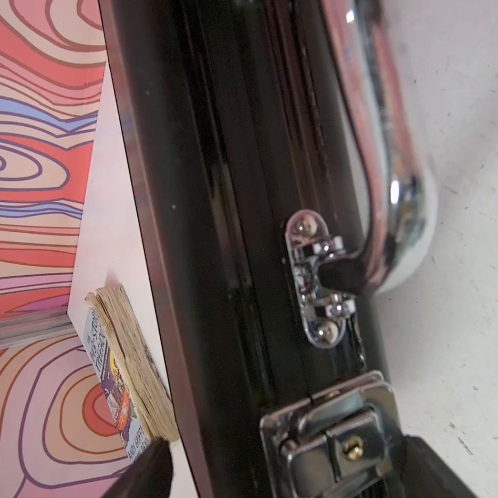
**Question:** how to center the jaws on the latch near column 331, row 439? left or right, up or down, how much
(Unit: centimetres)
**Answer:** Right by 1.3 cm, then up by 1.8 cm.

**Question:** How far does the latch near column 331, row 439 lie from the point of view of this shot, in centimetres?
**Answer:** 8.0 cm.

